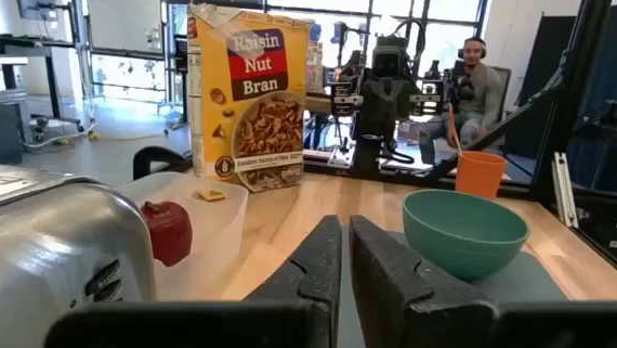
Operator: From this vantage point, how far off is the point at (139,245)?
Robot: 0.172 m.
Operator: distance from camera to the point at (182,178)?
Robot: 0.467 m.
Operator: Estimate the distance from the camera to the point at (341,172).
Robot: 0.763 m.
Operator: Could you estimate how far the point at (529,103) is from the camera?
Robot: 0.662 m.
